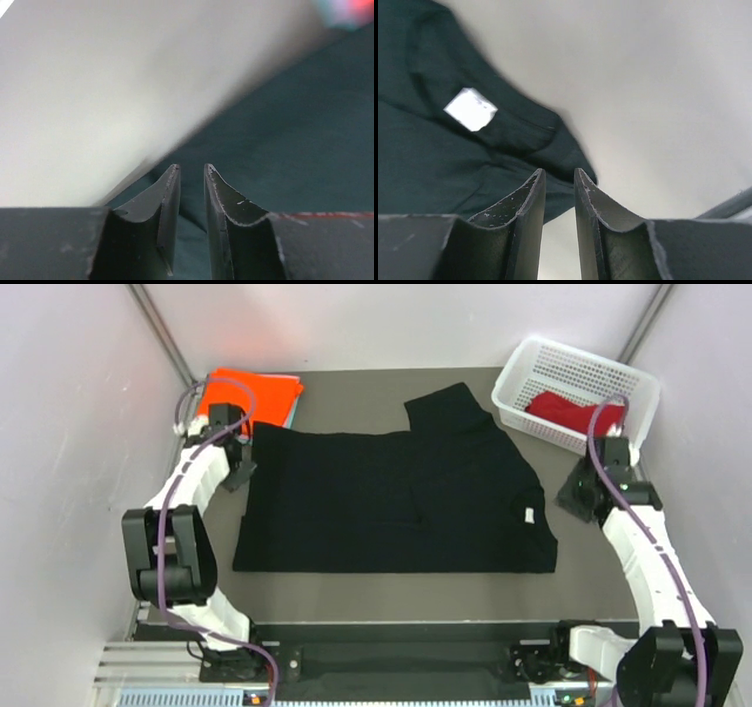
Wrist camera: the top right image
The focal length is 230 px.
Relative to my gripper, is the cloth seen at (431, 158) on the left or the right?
left

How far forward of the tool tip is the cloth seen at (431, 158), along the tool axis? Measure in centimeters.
5.7

